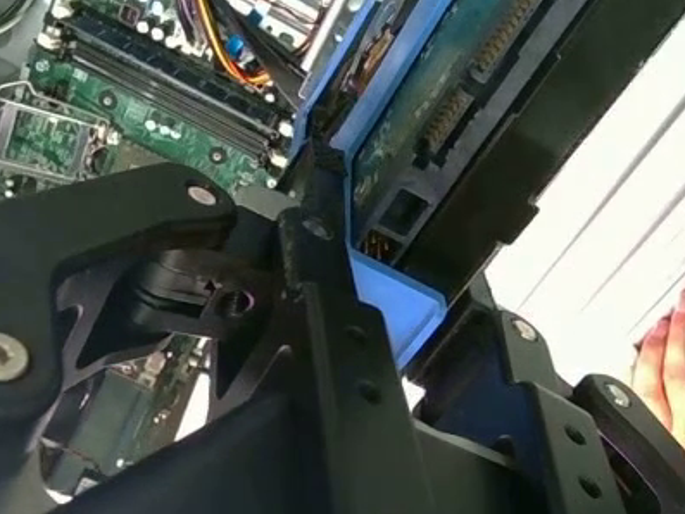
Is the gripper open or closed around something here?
The gripper looks partly closed, with its jaws around the blue plastic piece and the black device it holds.
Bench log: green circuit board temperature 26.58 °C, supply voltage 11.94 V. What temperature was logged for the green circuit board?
The green circuit board's logged temperature was 26.58 °C.
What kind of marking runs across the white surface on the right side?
Thin, dark, roughly parallel lines run diagonally across the white surface.
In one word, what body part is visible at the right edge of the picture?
Hand
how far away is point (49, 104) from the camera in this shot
approximately 42.3cm
